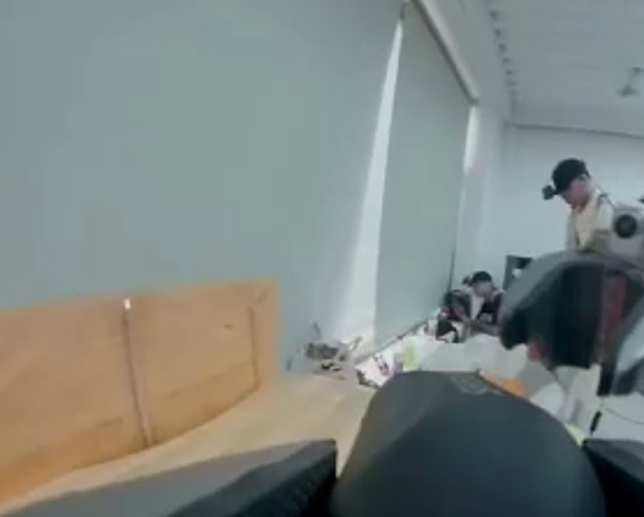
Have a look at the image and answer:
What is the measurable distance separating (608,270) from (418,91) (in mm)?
2075

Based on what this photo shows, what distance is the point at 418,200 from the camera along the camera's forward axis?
2.19 meters

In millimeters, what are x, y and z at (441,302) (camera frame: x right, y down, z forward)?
(1043, 398, 2991)

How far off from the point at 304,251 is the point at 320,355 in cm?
41.9

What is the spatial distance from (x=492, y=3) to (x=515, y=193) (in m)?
2.06

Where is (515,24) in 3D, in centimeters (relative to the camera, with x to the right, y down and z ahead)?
(128.4, -180.4, 206.3)

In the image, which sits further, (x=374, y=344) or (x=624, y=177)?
(x=624, y=177)

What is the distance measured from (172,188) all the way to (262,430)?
56.6 cm

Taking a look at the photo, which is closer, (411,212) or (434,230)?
(411,212)

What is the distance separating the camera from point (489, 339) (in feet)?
6.58

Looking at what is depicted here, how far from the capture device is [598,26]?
5.502 feet

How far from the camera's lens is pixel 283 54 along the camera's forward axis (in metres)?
1.07

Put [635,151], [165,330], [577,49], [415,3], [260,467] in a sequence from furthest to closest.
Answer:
[635,151], [577,49], [415,3], [165,330], [260,467]

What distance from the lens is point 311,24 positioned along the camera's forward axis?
3.748ft

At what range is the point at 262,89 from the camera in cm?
103.8

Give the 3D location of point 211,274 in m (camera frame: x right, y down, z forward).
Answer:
(-0.296, 0.042, 0.989)

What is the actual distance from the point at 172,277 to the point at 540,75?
3.34 meters

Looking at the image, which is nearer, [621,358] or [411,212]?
[621,358]

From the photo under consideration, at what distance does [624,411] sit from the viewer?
1.76 meters

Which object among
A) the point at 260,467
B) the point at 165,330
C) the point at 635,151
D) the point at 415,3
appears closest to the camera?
the point at 260,467

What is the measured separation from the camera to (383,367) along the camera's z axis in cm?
172.6

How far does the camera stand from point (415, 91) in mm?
1936

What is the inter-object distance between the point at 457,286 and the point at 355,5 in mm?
2632
